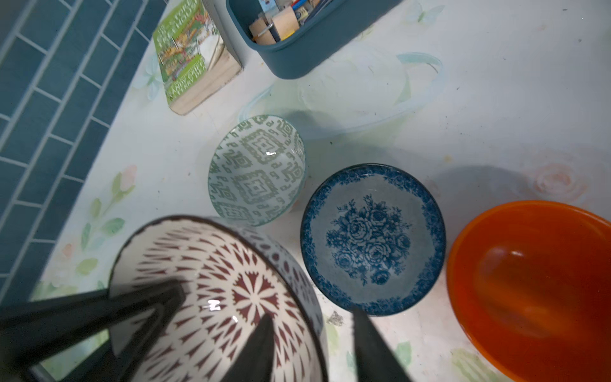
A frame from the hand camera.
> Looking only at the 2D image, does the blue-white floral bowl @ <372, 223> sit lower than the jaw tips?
no
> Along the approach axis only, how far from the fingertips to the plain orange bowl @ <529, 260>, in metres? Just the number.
0.073
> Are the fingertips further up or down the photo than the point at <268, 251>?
down
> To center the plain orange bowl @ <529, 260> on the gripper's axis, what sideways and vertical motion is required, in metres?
right 0.178; down 0.032
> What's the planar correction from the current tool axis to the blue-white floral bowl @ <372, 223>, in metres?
right 0.065; down 0.034
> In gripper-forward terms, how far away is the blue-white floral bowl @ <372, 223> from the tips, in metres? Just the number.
0.126
